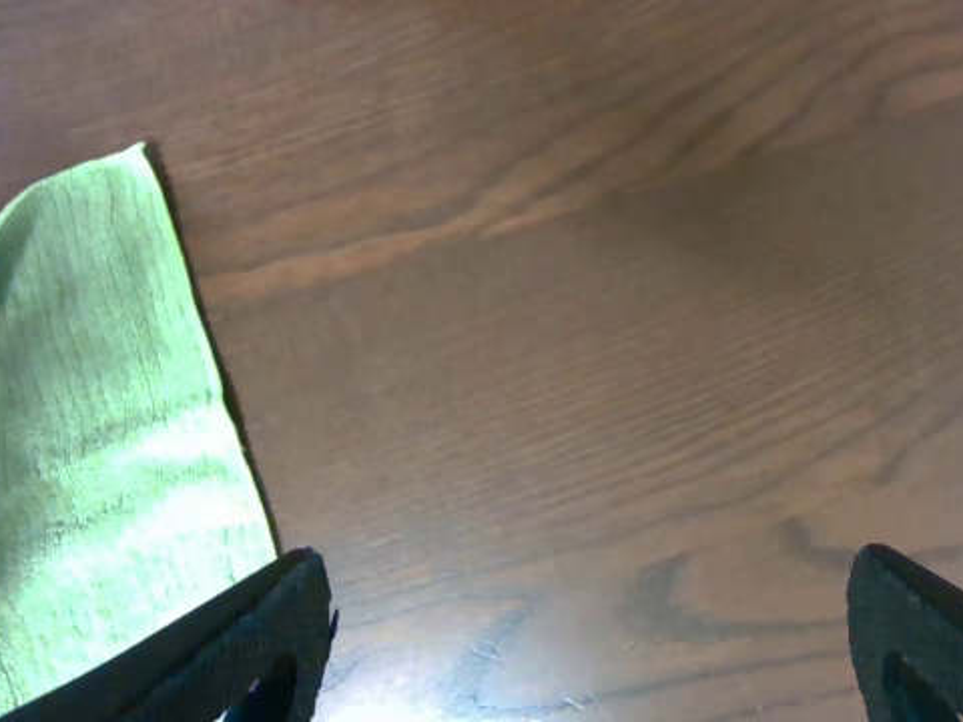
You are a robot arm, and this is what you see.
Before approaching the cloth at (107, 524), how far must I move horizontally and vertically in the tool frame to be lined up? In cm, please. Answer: Go 23.1 cm to the left and 13.3 cm down.
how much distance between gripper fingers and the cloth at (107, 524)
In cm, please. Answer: 32.0 cm in a straight line.
